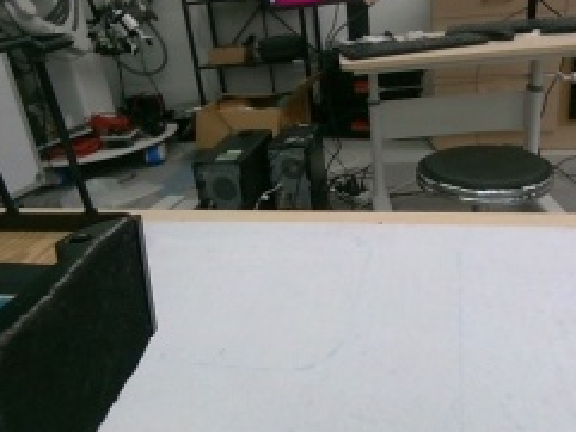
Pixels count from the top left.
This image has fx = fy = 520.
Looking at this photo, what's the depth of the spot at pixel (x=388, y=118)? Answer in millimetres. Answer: I'd say 1913 millimetres.
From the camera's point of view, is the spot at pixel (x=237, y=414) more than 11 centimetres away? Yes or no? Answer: Yes
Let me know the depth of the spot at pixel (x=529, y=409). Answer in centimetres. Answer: The spot at pixel (x=529, y=409) sits about 25.2 centimetres away.
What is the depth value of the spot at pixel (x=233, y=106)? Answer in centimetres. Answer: Its depth is about 285.4 centimetres.
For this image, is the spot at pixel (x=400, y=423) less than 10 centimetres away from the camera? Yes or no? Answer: No
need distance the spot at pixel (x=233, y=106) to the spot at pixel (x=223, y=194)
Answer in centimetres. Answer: Roughly 123.7 centimetres.
